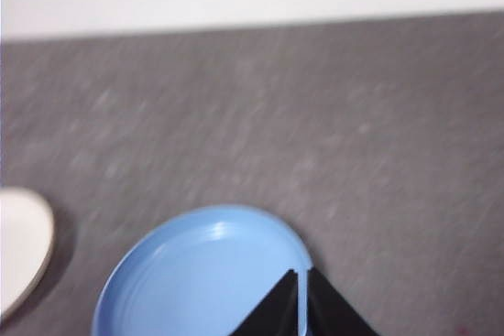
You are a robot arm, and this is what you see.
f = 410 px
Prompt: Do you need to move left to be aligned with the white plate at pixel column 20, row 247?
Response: yes

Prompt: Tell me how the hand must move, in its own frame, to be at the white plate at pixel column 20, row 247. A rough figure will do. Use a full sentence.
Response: It's 12 inches to the left, 6 inches down and 11 inches forward.

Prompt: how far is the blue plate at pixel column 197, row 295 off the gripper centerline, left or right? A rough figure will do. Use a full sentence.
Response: To be in line with the blue plate at pixel column 197, row 295, the fingertips should slide 4 inches to the left.

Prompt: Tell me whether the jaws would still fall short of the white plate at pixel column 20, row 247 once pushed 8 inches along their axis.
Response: yes

